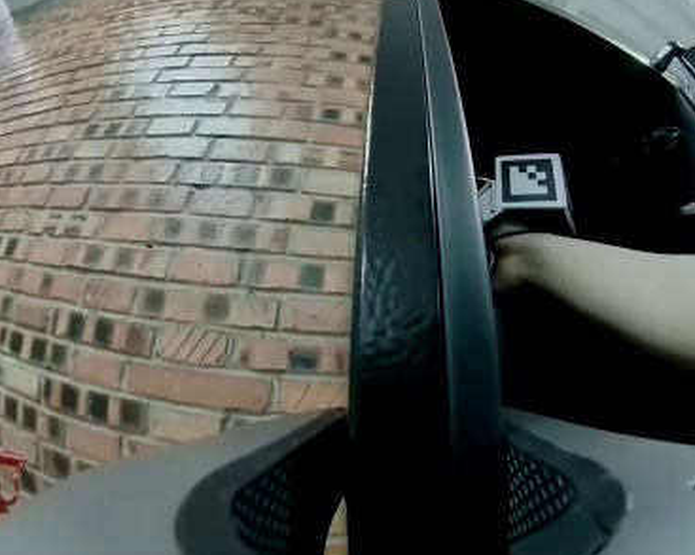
**How far from the camera would you say the spot at <292, 80> is? Tell me briefly.**
Depth: 58 cm.

**For this image, determine the depth of the spot at <372, 266>. Tell me briefly.**
8 cm, roughly.

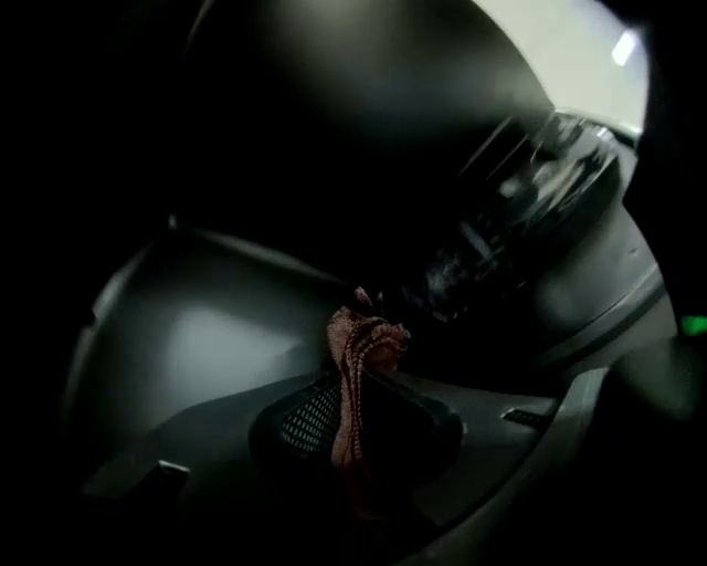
**How far from the camera would you say the spot at <301, 270> is? Tell me briefly.**
Depth: 18 cm.

**For this image, determine the depth of the spot at <217, 296>. Tell me briefly.**
12 cm, roughly.

